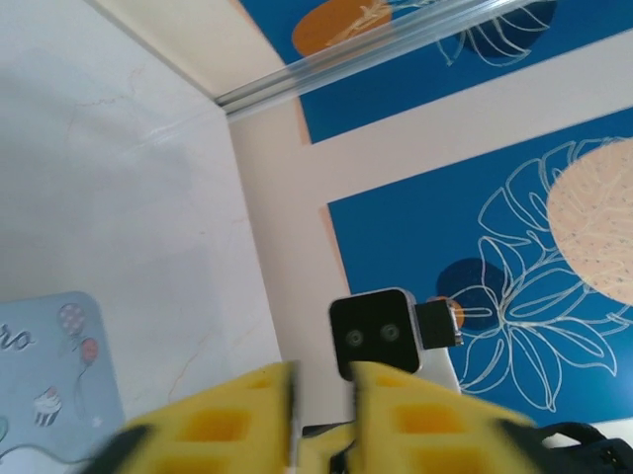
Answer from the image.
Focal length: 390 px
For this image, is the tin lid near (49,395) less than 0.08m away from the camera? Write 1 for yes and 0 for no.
0

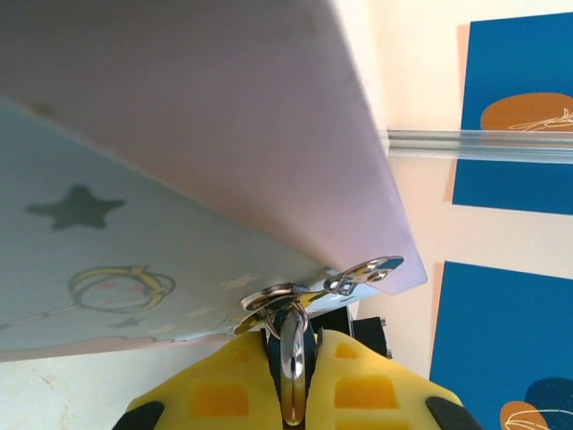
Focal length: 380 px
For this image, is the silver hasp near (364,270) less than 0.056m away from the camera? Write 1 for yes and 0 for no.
0

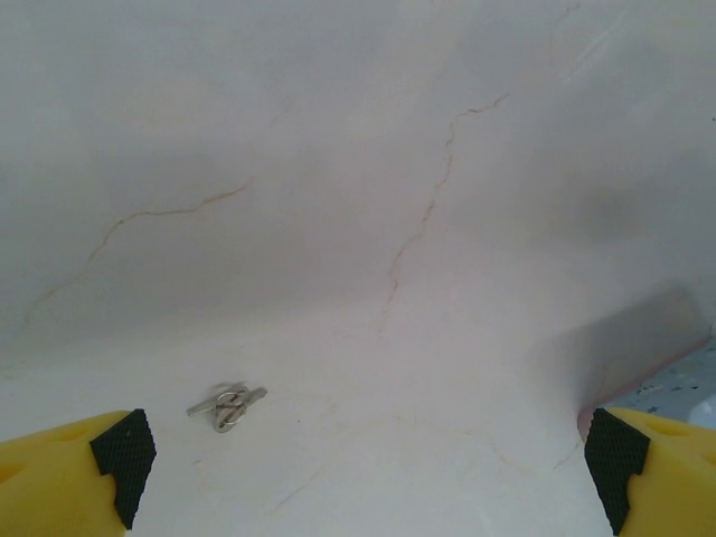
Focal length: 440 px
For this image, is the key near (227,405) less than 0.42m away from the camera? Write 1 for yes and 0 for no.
1

